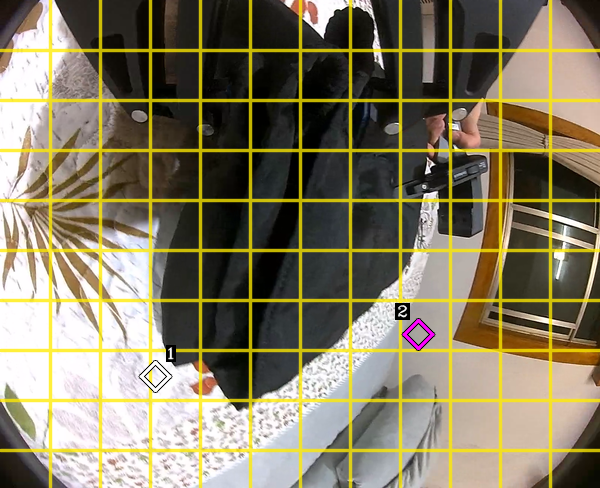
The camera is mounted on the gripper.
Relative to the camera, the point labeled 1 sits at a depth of 11.8 centimetres.
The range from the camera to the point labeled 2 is 142.2 centimetres.
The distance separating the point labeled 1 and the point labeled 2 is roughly 175.5 centimetres.
